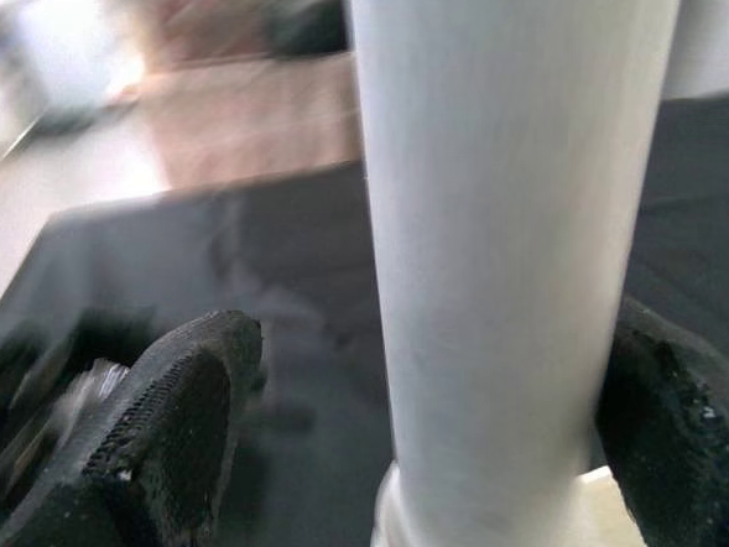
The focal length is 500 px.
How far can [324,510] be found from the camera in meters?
0.190

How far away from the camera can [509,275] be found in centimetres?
6.2

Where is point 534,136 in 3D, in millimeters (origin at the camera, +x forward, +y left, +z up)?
(53, -18, 15)

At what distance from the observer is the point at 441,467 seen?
0.274 feet

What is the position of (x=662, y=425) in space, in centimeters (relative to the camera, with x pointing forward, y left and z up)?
(6.8, -4.1, -2.1)

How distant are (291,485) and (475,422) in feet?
0.479

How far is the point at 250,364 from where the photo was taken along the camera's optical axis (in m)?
0.090

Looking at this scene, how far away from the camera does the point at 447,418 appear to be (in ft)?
0.254

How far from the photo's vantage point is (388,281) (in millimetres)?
73

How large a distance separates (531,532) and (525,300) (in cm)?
5.2

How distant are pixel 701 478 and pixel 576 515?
0.127ft

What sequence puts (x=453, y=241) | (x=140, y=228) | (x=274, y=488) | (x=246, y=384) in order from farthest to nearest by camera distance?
(x=140, y=228) → (x=274, y=488) → (x=246, y=384) → (x=453, y=241)

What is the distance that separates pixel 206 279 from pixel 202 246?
48 millimetres

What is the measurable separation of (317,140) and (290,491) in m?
0.799

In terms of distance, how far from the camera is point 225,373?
8.1cm

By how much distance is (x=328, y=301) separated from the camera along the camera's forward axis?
12.00 inches

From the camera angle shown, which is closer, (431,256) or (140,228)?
(431,256)

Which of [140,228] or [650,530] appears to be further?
[140,228]

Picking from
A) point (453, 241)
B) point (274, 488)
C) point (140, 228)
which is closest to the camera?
point (453, 241)

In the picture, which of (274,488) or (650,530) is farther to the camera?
(274,488)

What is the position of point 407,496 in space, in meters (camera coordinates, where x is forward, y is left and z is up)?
(0.093, -0.008, -0.041)

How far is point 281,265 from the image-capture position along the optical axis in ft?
1.141

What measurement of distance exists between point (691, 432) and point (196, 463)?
66 mm
